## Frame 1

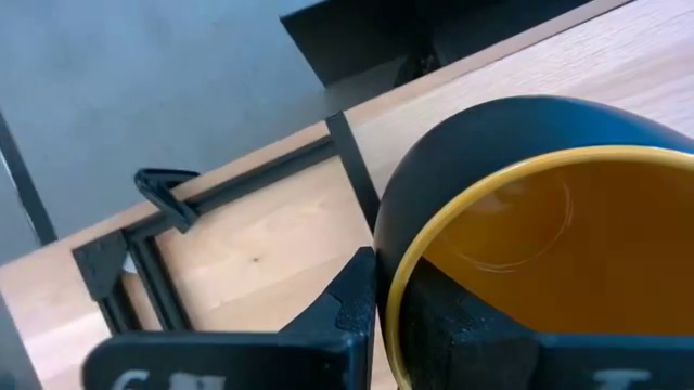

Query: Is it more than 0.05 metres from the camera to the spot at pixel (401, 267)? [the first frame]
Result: yes
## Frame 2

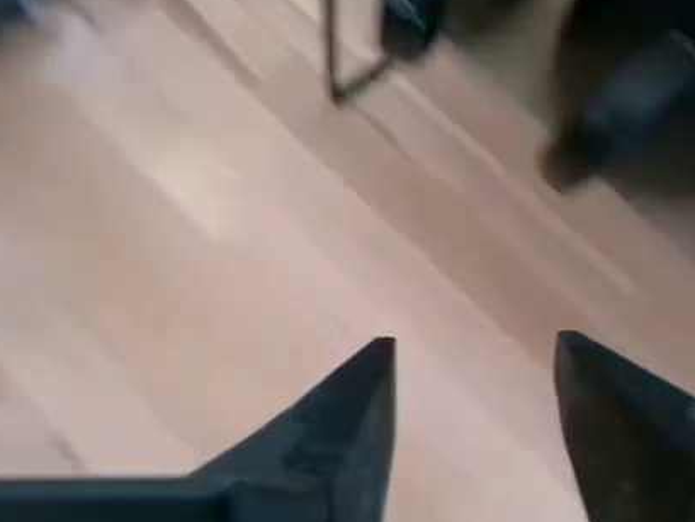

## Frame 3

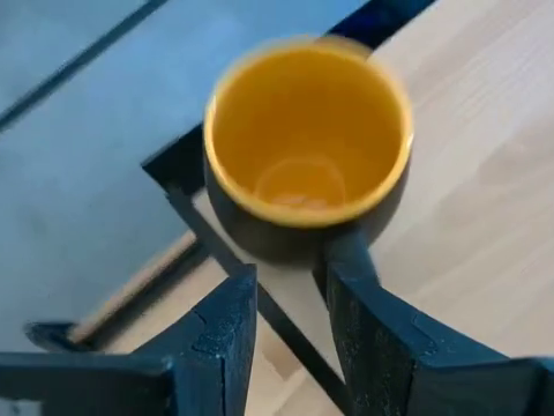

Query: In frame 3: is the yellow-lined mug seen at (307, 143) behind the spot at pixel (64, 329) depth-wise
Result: no
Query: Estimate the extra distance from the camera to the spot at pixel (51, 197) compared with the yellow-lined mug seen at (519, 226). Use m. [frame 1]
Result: 1.091
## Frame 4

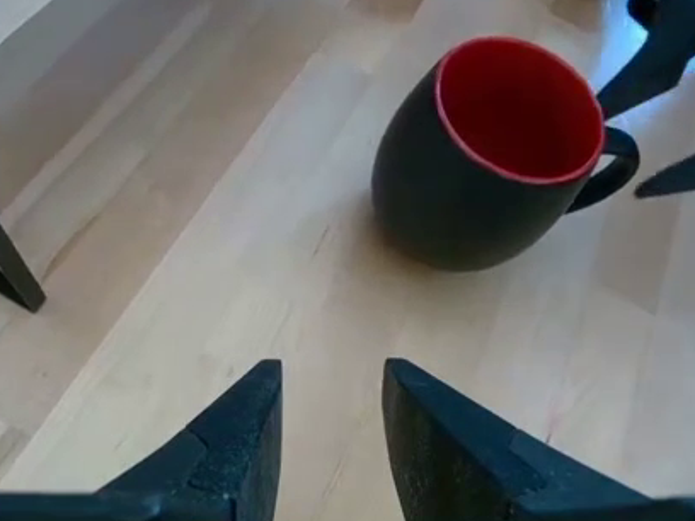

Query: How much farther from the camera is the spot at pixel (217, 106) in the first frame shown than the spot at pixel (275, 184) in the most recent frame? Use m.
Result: 0.862
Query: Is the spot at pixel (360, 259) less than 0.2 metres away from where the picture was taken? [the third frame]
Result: yes
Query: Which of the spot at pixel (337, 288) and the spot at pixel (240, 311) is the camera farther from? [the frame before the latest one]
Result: spot at pixel (337, 288)
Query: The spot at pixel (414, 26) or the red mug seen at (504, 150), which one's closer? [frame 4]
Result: red mug seen at (504, 150)
